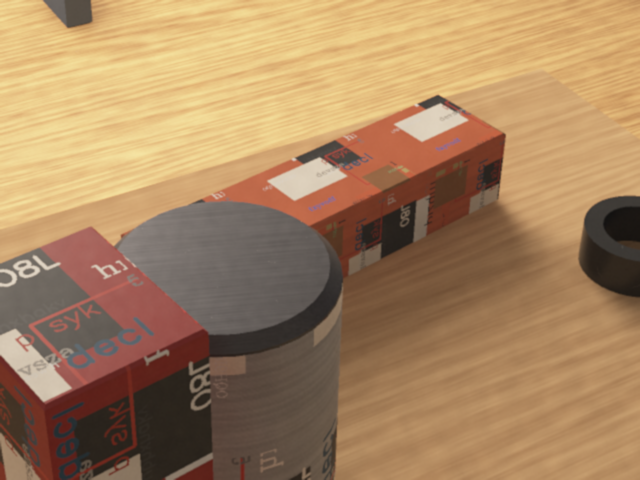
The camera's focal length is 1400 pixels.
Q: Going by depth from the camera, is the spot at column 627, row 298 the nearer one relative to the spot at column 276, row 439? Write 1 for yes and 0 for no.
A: 0
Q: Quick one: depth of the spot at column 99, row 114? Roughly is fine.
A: About 7 ft from the camera.
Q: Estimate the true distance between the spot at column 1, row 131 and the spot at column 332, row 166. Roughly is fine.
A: approx 5 ft
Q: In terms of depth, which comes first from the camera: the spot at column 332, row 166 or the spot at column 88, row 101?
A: The spot at column 332, row 166, it seems.
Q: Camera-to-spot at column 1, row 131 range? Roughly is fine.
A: Somewhere near 7 ft.
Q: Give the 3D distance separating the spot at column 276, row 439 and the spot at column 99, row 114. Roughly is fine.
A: Close to 6 ft.
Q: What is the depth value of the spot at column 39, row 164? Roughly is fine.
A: Roughly 7 ft from the viewpoint.
